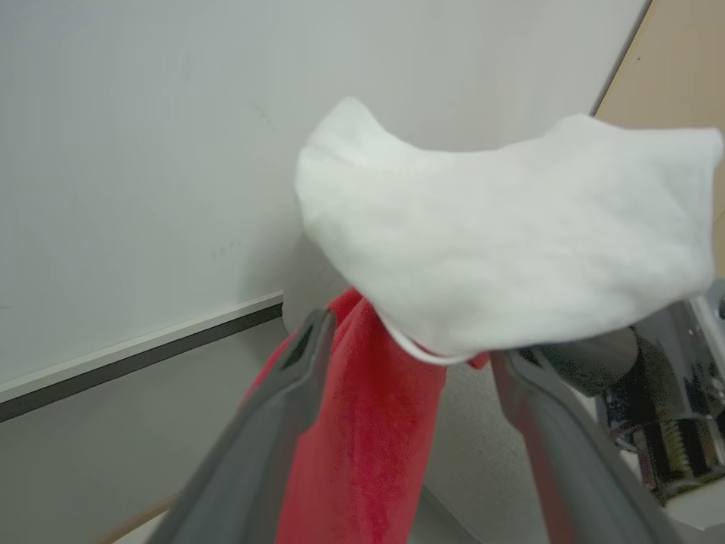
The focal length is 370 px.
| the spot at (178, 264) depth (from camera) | 625 millimetres. |
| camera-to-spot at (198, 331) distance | 718 millimetres. |
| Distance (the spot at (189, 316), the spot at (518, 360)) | 712 millimetres. |
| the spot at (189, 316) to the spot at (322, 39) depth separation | 122 millimetres. |
